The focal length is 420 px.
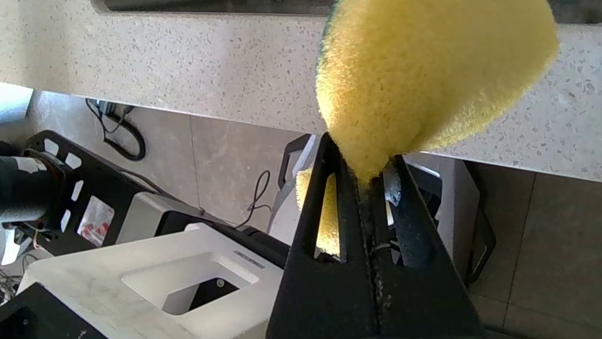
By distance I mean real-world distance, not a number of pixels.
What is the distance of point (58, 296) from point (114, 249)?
9.0 centimetres

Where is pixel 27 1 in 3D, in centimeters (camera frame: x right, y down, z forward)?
(-33.1, -20.4, 50.6)

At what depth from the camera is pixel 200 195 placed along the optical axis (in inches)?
71.74

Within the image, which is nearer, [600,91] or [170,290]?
[600,91]

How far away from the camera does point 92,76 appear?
1.618ft

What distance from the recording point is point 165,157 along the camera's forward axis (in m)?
1.87

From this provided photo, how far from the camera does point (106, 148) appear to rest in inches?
80.78

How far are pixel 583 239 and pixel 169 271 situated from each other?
3.821 feet

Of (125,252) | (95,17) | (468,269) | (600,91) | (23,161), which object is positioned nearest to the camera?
(600,91)

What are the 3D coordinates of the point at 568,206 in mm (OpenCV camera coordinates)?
(741, 102, 1116)

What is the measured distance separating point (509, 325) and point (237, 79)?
126.5cm

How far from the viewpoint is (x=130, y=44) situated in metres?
0.45

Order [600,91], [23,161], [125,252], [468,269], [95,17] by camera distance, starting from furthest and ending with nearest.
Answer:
[468,269] > [23,161] > [95,17] > [125,252] > [600,91]

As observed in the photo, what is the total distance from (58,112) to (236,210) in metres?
1.14

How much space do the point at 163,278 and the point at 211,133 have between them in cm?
135.3

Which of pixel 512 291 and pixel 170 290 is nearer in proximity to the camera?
pixel 170 290

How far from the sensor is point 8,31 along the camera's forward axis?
0.54 m

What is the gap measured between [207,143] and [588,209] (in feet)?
4.40

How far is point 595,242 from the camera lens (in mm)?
1103

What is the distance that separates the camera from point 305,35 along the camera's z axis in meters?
0.35

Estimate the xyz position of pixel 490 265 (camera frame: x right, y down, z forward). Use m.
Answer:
(0.584, 0.295, 1.260)

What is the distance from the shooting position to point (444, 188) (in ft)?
3.27

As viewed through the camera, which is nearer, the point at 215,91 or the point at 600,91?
the point at 600,91
